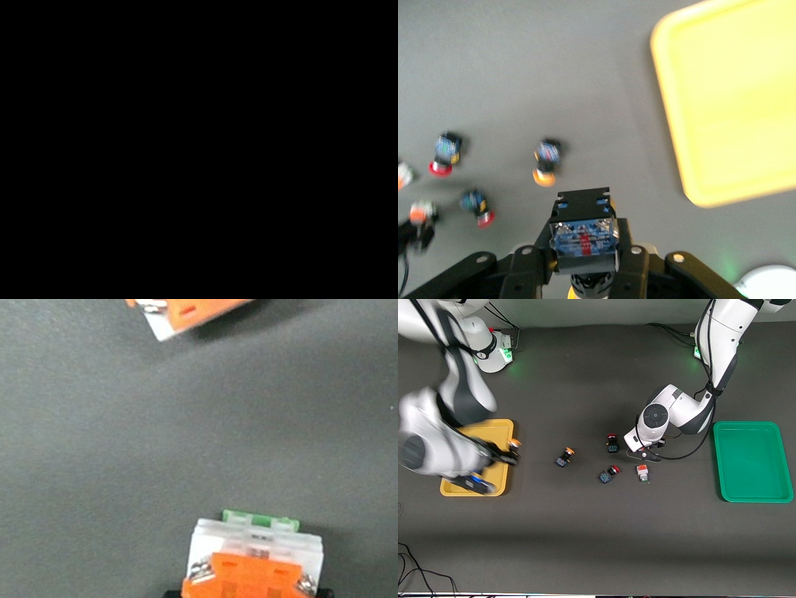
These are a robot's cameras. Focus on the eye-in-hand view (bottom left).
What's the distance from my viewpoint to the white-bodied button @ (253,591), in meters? about 0.134m
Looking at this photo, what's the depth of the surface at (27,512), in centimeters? about 16.8cm
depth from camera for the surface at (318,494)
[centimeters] about 15.1cm
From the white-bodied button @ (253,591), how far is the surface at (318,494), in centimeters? about 3.7cm
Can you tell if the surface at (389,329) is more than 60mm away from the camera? yes
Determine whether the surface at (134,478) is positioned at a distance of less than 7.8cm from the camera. no
